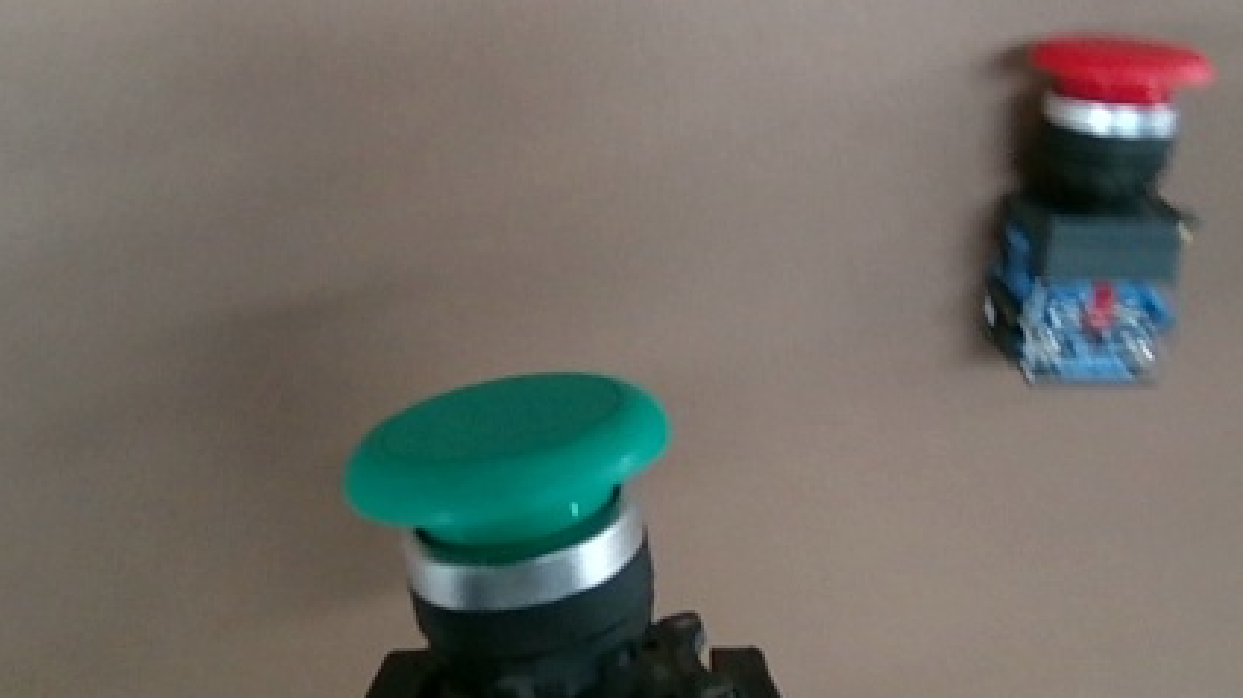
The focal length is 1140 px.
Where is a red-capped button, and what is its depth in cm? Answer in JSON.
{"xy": [1094, 68], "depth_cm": 24.0}
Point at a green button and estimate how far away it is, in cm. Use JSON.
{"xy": [508, 464], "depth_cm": 12.7}
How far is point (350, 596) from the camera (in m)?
0.29
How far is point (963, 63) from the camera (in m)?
0.26
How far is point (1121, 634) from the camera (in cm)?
31.4
